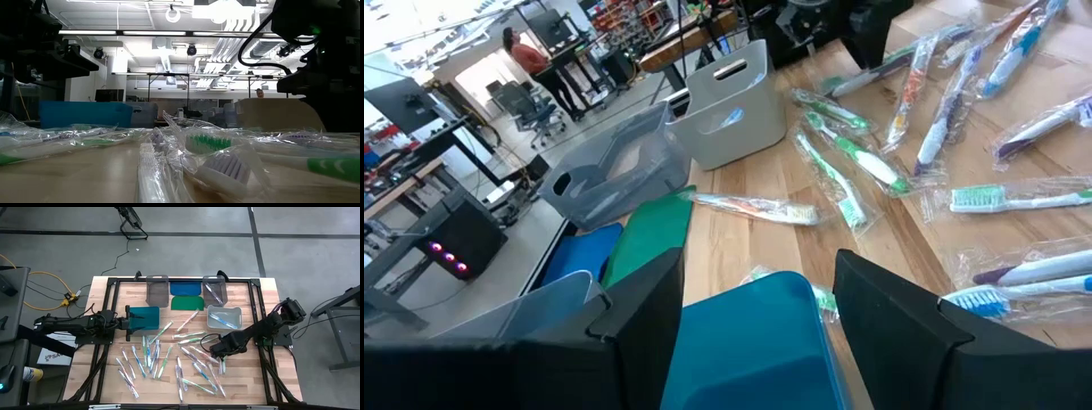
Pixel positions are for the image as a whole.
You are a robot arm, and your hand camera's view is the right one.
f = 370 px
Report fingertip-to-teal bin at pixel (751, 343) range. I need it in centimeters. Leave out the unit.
13.0
